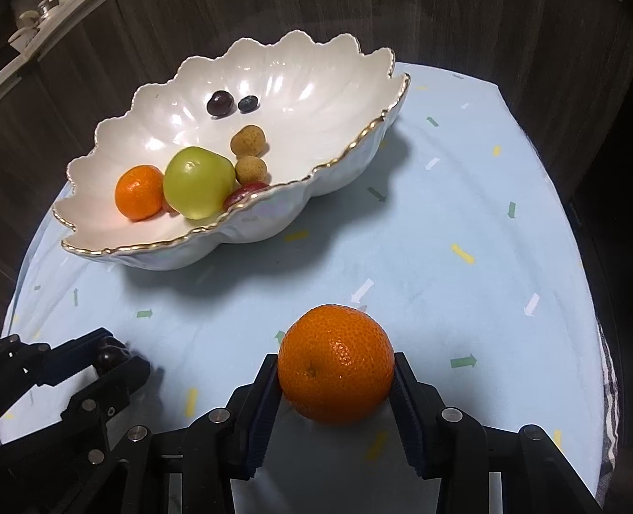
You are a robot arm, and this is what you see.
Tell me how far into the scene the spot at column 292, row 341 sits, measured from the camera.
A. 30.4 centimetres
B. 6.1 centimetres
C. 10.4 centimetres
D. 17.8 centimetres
C
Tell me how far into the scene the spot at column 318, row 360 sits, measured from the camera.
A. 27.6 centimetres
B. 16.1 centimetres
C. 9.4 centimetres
C
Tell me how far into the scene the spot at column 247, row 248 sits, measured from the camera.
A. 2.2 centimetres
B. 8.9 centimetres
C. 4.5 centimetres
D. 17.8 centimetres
D
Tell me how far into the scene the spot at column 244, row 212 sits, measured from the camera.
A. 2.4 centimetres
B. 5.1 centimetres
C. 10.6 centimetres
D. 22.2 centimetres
C
